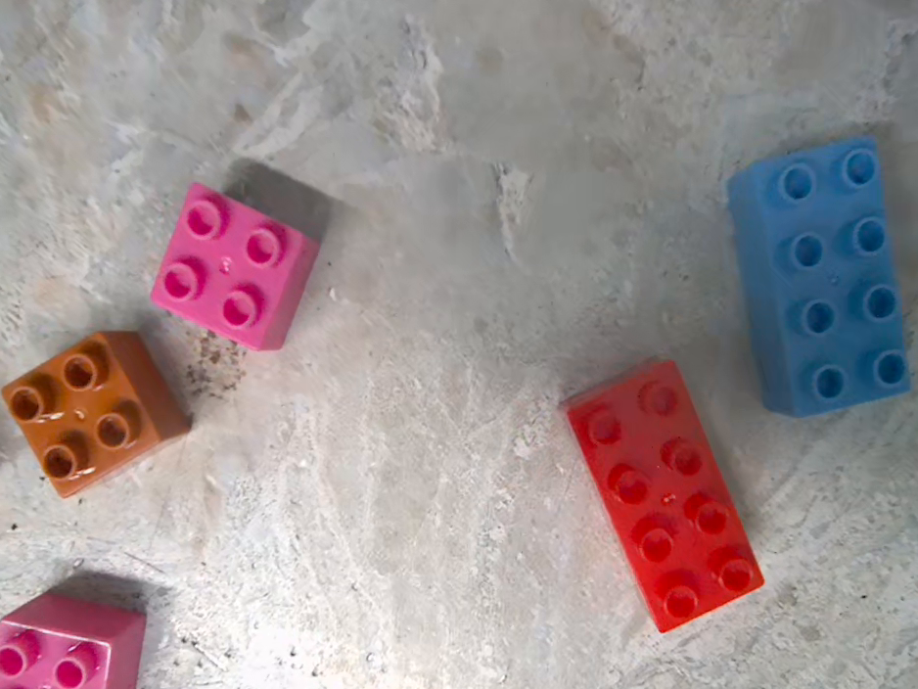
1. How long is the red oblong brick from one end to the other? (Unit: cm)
6.4 cm.
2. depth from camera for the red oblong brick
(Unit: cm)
17.6 cm.
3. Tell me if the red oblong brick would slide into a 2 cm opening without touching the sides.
No.
